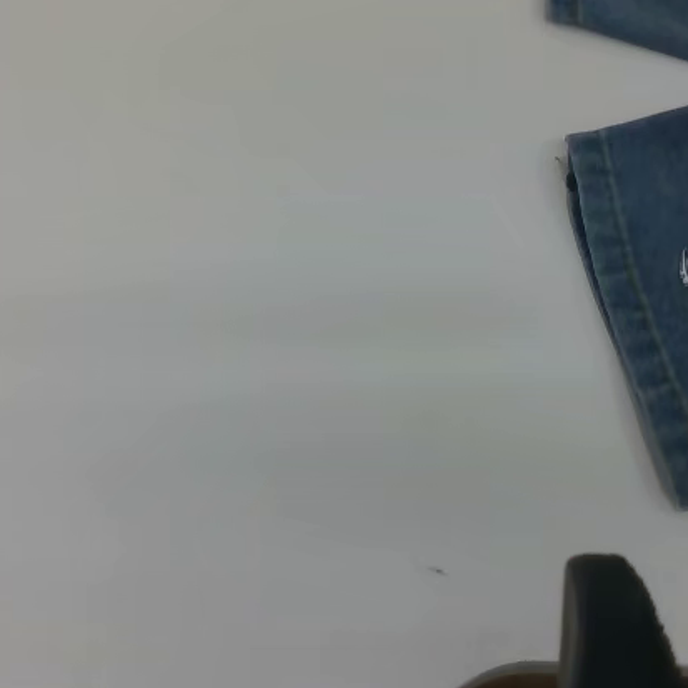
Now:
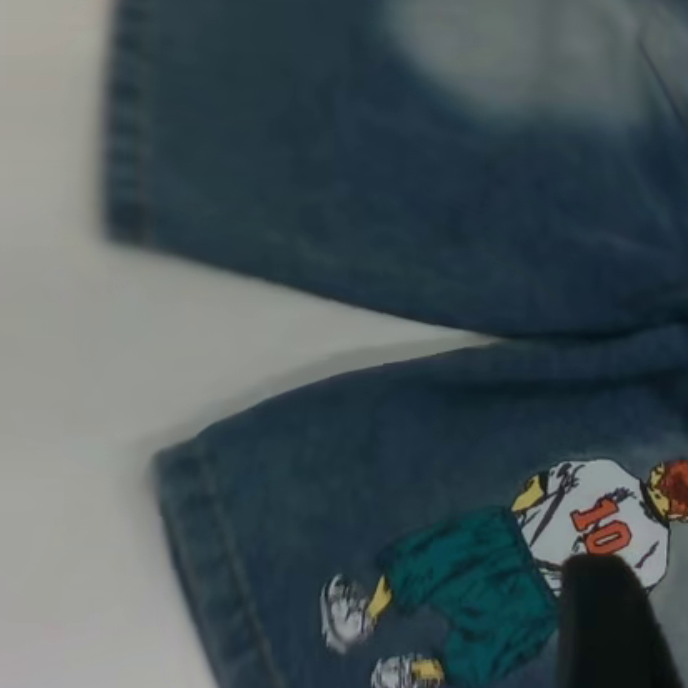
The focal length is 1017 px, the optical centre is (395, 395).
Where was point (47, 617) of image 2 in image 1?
[483, 198]
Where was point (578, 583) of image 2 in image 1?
on the gripper
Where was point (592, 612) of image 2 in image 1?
on the gripper
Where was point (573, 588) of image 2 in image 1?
on the gripper
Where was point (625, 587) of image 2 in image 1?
on the gripper
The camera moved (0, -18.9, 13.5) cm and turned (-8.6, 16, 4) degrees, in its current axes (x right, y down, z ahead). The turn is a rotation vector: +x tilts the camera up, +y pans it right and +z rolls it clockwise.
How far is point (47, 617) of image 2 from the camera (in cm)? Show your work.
Same point in image 1: (483, 198)
Lens distortion: small
With the camera's turn undone = (483, 198) rotated by (8.6, -16, -4) degrees = (173, 32)
Parallax in y = 32 - 617 = -585 px
Pixels from centre = 32 - 395 = -363 px
Depth = (focal length * move down - pixels from centre * move ahead) / parallax = (1017 * (-18.9) - (-363) * 13.5) / (-585) = (-19221.3 - (-4900.5)) / (-585) = -14320.8 / (-585) = 24.5 cm
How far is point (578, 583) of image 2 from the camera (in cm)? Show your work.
Same point in image 1: it moves with the camera, so can't triangulate
Depth by eye ≈ 11.9 cm
